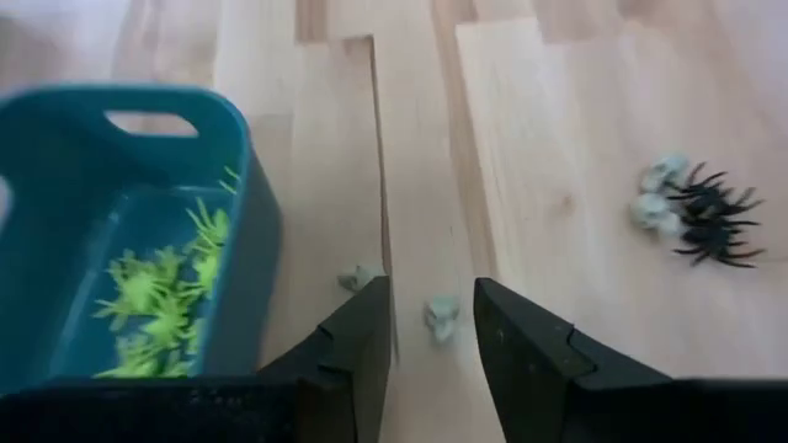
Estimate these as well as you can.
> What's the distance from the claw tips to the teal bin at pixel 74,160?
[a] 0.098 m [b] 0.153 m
b
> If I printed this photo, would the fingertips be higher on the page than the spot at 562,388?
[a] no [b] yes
b
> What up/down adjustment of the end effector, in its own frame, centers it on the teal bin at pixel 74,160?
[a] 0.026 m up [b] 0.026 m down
a
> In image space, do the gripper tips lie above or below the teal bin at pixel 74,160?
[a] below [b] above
a
